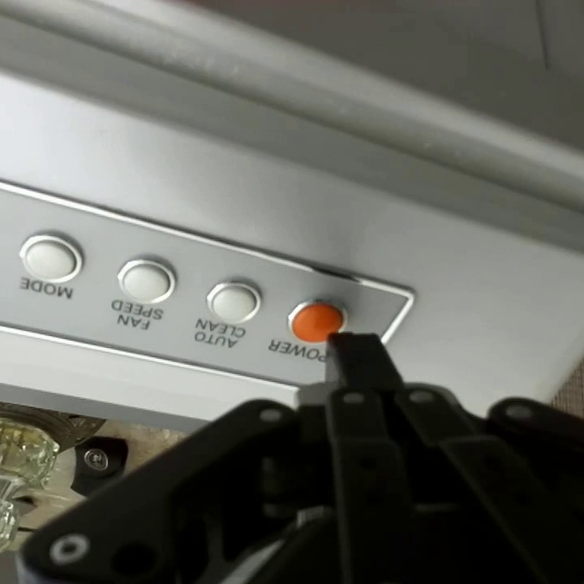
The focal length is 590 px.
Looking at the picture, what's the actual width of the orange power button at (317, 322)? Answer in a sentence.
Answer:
The orange power button at (317, 322) is approximately 1.7 cm in width.
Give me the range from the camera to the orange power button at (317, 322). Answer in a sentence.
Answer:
The photo places the orange power button at (317, 322) at a depth of 17.6 cm.
